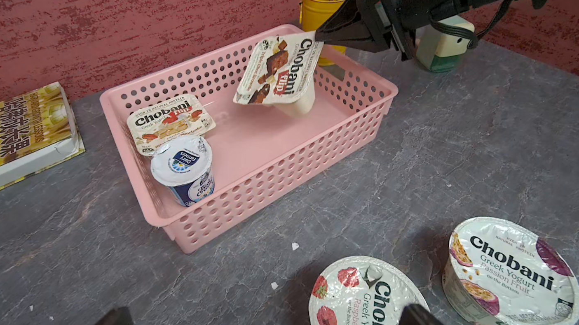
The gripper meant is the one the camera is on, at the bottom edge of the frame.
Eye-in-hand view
[request] How far away from the viewer does the pink basket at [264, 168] sit?
[reply] Around 299 millimetres.
[request] side-to-side offset of the pink basket from fingertips
[reply] Left: 1 millimetre.
